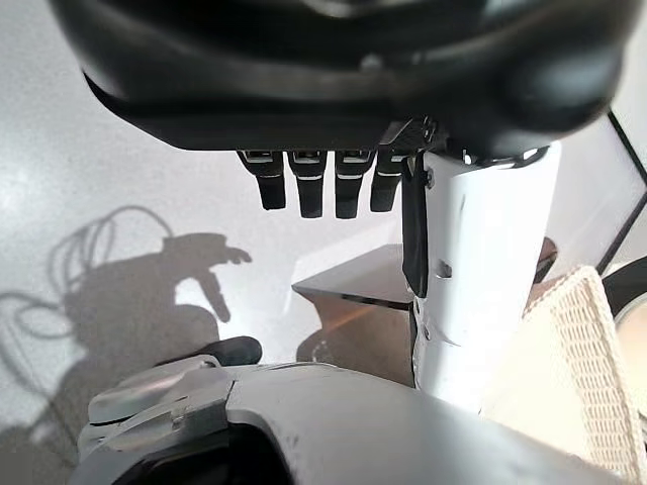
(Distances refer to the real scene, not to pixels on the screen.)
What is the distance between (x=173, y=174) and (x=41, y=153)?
7.55 inches

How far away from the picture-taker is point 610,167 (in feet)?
3.828

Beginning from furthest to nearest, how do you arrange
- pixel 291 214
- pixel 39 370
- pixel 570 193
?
pixel 570 193 > pixel 291 214 > pixel 39 370

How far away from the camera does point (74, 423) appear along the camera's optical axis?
485mm

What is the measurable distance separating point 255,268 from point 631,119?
1434 millimetres

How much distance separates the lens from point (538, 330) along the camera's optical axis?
1.262 feet

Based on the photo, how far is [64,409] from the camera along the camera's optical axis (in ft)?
1.583

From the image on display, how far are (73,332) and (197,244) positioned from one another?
0.223m

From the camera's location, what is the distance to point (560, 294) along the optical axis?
40.2 centimetres

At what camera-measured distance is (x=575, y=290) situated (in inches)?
16.05

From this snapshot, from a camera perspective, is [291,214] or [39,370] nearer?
[39,370]

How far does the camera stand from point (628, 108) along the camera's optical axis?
1.170 metres

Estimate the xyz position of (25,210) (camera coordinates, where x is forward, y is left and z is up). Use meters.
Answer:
(0.503, 0.471, 0.040)

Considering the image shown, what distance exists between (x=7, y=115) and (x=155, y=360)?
1.485 feet

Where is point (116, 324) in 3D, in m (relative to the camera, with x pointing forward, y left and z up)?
(0.525, 0.344, -0.141)

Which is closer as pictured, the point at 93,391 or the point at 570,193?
the point at 93,391

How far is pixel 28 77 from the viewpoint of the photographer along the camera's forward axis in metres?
0.532

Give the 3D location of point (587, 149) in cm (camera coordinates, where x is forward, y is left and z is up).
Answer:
(112.2, -88.0, 30.2)

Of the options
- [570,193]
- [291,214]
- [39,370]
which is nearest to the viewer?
[39,370]

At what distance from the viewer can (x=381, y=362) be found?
2.301 feet

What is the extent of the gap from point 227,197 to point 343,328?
35.1 centimetres

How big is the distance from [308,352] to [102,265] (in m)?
0.389

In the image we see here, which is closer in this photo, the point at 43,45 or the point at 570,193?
the point at 43,45
